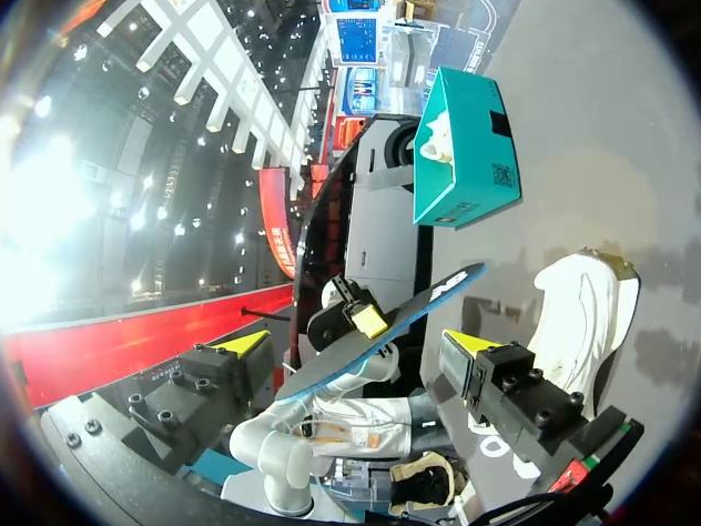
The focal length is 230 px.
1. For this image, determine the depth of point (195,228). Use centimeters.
about 491.1 cm
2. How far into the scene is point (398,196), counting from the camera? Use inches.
about 103.7 in
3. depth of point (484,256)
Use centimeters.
about 48.9 cm
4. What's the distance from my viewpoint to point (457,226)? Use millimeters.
about 674 mm
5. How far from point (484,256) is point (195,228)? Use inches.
about 241.7 in
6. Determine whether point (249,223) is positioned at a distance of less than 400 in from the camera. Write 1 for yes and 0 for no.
1
